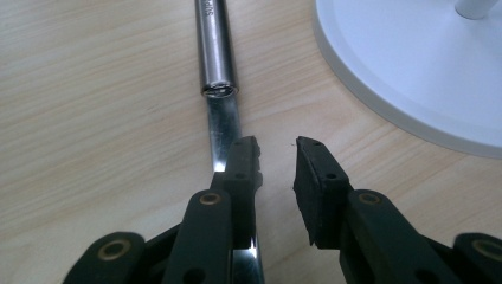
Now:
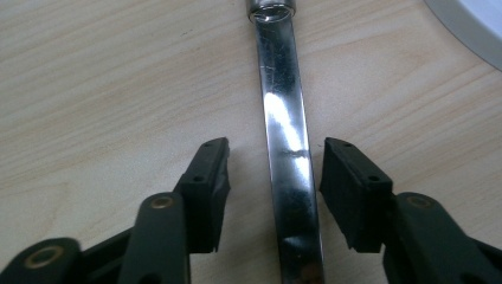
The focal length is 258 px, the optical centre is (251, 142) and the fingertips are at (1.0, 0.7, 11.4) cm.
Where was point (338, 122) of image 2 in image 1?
[281, 174]
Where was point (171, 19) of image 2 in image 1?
[140, 97]
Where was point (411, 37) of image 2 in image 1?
[332, 105]
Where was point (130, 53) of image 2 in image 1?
[103, 125]
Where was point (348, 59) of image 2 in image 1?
[285, 123]
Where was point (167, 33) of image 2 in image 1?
[136, 108]
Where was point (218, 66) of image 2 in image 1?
[178, 133]
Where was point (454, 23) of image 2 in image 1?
[361, 94]
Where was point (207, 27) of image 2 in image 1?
[170, 102]
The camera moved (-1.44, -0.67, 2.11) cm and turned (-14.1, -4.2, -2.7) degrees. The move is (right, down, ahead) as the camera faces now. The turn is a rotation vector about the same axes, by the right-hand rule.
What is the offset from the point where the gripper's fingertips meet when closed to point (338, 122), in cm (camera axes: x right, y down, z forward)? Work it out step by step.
Same point in image 1: (281, 174)
Lens distortion: small
With the camera's turn undone = (281, 174) rotated by (14.1, 4.2, 2.7) degrees = (300, 112)
Parallax in x = 300 - 338 = -38 px
Pixels from centre = 300 - 251 = 49 px
Depth = (focal length * move right - pixels from centre * move ahead) / parallax = (258 * (-1.44) - 49 * 2.11) / (-38) = (-371.52 - 103.39) / (-38) = -474.91 / (-38) = 12.5 cm
Right of the camera = (x - centre x) * depth / focal length = (338 - 251) * 12.5 / 258 = 4.2 cm
Down from the camera = (y - centre y) * depth / focal length = (122 - 142) * 12.5 / 258 = -1.0 cm
Offset = (right, down, depth) - fingertips = (4.2, -1.0, 12.5) - (1.0, 0.7, 11.4) = (3.2, -1.7, 1.1) cm
Between the fingers? no
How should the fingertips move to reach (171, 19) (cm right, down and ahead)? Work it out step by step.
Same point in image 1: (140, 97)
Lens distortion: small
With the camera's turn undone = (140, 97) rotated by (14.1, 4.2, 2.7) degrees = (158, 24)
Parallax in x = 158 - 171 = -13 px
Pixels from centre = 158 - 251 = -93 px
Depth = (focal length * move right - pixels from centre * move ahead) / parallax = (258 * (-1.44) - (-93) * 2.11) / (-13) = (-371.52 - (-196.23)) / (-13) = -175.29 / (-13) = 13.5 cm
Right of the camera = (x - centre x) * depth / focal length = (171 - 251) * 13.5 / 258 = -4.2 cm
Down from the camera = (y - centre y) * depth / focal length = (19 - 142) * 13.5 / 258 = -6.4 cm
Offset = (right, down, depth) - fingertips = (-4.2, -6.4, 13.5) - (1.0, 0.7, 11.4) = (-5.2, -7.1, 2.1) cm
Between the fingers? no
